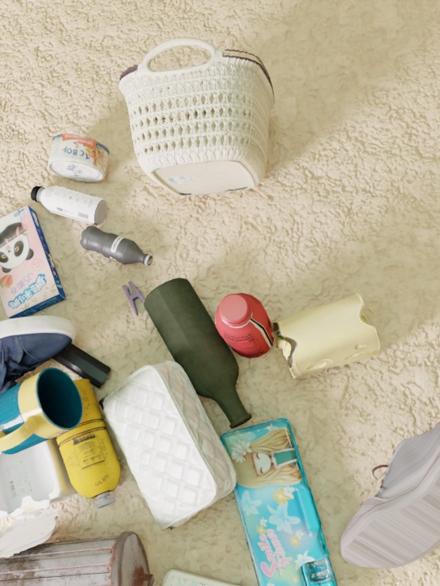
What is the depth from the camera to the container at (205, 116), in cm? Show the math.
Opposite edges: (193, 38), (193, 195)
Actual span across the line of sight ≈ 20.5 cm
Span in the image = 195 − 38 = 157 px
Focal length ≈ 750 px
Depth = focal length × actual span / span in the image = 750 × 20.5 / 157 = 97.9 cm
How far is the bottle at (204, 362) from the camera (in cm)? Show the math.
Opposite edges: (160, 285), (244, 423)
Actual span across the line of sight ≈ 21.4 cm
Span in the image = √((244 − 160)² + (423 − 285)²) = 162 px
Depth = focal length × actual span / span in the image = 750 × 21.4 / 162 = 99.1 cm
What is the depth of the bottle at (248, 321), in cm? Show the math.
Opposite edges: (245, 293), (245, 357)
Actual span across the line of sight ≈ 8.0 cm
Span in the image = 357 − 293 = 64 px
Depth = focal length × actual span / span in the image = 750 × 8.0 / 64 = 93.8 cm
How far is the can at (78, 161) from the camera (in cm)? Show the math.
Opposite edges: (49, 151), (107, 166)
Actual span across the line of sight ≈ 8.8 cm
Span in the image = √((107 − 49)² + (166 − 151)²) = 60 px
Depth = focal length × actual span / span in the image = 750 × 8.8 / 60 = 110.0 cm
